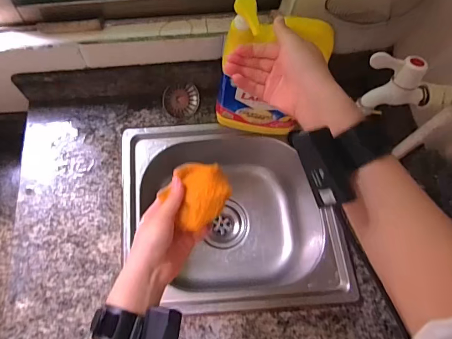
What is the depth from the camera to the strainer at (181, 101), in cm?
70.9
